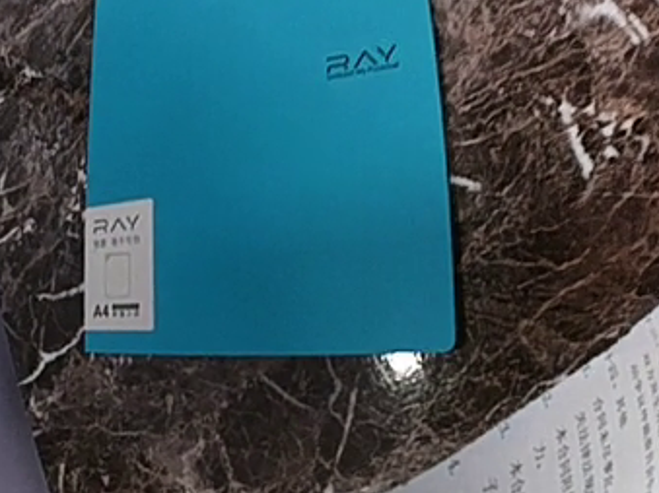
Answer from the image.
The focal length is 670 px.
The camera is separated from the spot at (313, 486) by 35 cm.
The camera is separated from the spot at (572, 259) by 30 cm.
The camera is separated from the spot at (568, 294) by 30 cm.
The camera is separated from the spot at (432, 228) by 33 cm.
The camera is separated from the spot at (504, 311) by 31 cm.
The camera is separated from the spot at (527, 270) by 31 cm.
